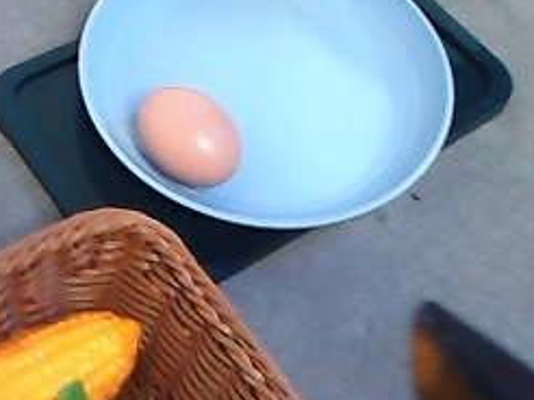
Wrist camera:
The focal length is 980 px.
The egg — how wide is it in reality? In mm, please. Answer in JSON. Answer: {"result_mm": 51}
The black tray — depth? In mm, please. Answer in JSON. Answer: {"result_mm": 546}
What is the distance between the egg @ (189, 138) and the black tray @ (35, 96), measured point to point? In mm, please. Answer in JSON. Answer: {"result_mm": 104}
